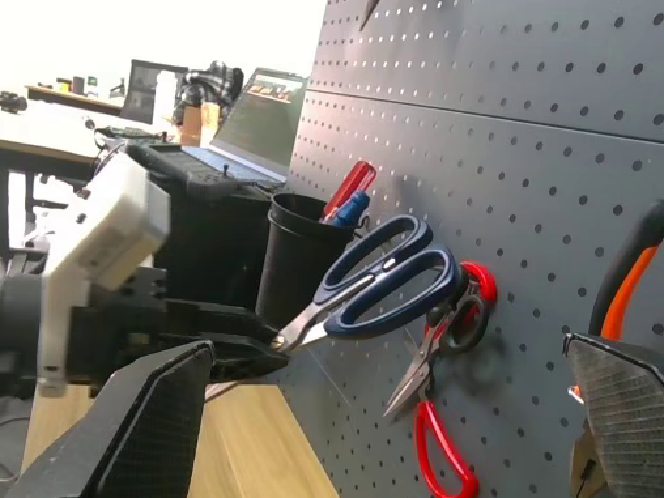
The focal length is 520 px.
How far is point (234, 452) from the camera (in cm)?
55.7
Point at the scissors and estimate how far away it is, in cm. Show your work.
Position in the image: (347, 293)
Edge pixels: (277, 350), (438, 246)
Apparent size = √((438 - 277)² + (350 - 246)²) = 192 px
Physical size ≈ 10.5 cm
Distance = focal length · physical size / apparent size = 520 · 10.5 / 192 = 28.4 cm
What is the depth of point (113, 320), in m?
0.232
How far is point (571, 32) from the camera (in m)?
0.301
